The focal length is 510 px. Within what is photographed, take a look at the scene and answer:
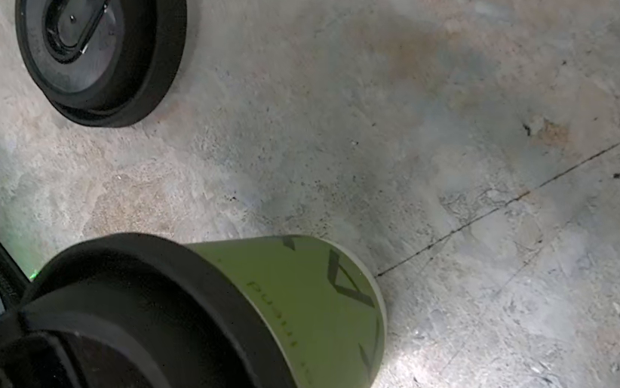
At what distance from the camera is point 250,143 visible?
21.6 centimetres

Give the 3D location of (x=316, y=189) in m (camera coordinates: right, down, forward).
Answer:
(0.001, -0.001, 0.206)

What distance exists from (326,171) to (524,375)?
93 millimetres

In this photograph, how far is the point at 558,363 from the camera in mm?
177

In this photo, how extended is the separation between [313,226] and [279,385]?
0.115m

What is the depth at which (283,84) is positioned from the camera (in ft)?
0.683

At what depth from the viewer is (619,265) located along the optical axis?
16.9 cm

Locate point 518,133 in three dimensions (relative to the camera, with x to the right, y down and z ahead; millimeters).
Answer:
(63, -17, 177)

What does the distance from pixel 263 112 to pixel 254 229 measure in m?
0.046

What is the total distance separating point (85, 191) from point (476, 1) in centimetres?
19.7

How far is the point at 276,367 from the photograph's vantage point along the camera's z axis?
3.79 inches

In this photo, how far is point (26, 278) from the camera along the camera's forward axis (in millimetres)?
286

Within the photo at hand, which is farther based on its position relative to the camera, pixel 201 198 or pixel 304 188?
pixel 201 198

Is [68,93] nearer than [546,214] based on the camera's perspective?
No

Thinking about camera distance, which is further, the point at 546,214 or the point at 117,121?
the point at 117,121

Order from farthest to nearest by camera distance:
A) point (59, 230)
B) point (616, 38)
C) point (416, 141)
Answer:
point (59, 230) → point (416, 141) → point (616, 38)

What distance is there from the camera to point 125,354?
0.089 m

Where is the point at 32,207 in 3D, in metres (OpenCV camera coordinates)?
(-0.164, 0.007, 0.278)

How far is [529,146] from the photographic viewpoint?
0.578 feet

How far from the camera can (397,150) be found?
0.631 feet

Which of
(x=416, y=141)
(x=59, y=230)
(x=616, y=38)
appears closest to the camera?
(x=616, y=38)

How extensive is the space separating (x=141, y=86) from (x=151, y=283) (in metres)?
0.138

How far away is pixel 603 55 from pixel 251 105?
11.7 centimetres
